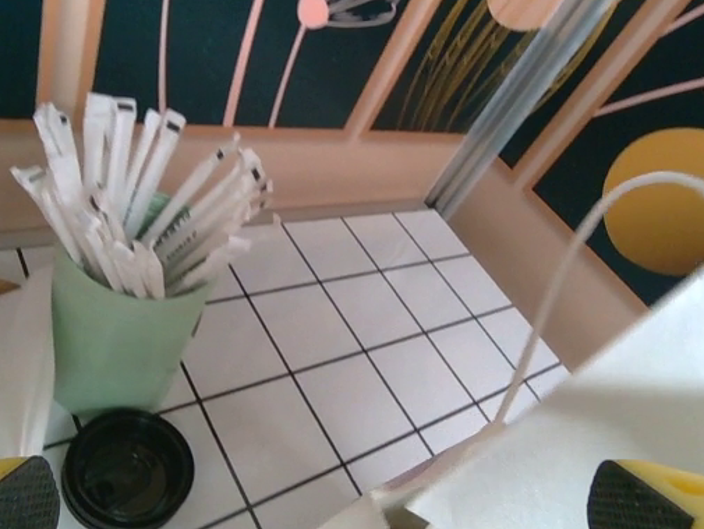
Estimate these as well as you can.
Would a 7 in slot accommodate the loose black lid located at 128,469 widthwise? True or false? true
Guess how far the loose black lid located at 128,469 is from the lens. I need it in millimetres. The loose black lid located at 128,469 sits about 401 mm away.
